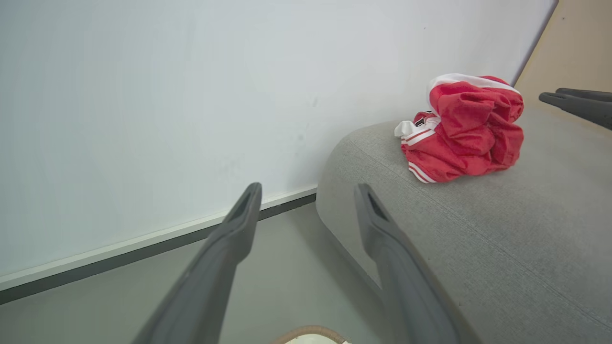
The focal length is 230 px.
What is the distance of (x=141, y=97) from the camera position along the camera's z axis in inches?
14.72

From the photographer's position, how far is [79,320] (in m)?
0.408

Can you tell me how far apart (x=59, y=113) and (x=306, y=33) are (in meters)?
0.449

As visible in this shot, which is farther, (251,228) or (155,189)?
(155,189)

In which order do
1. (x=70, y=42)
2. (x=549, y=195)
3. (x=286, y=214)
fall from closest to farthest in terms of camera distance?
1. (x=70, y=42)
2. (x=549, y=195)
3. (x=286, y=214)

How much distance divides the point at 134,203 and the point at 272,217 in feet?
1.154

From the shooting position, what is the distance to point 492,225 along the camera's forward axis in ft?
1.058

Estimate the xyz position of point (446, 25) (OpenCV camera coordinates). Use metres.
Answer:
(0.414, -0.473, 0.676)

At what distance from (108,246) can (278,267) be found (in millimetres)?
380

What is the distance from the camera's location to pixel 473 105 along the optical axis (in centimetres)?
33.0

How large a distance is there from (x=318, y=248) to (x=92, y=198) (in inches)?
20.29

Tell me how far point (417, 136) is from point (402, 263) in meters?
0.357

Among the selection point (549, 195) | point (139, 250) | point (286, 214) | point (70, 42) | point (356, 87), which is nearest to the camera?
point (70, 42)

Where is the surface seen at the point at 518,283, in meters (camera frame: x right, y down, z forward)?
(0.270, 0.132, 0.285)

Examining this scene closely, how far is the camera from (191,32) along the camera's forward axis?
1.197 feet

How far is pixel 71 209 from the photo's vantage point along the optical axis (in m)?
0.398

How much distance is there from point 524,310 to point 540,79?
1318 millimetres

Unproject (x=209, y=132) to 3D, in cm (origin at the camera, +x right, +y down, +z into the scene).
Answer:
(-20.5, -10.1, 47.0)

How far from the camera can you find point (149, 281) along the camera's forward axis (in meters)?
0.493

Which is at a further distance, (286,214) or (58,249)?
(286,214)

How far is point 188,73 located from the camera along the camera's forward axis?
0.394 meters

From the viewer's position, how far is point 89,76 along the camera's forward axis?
0.323 m

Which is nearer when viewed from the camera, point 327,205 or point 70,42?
point 70,42
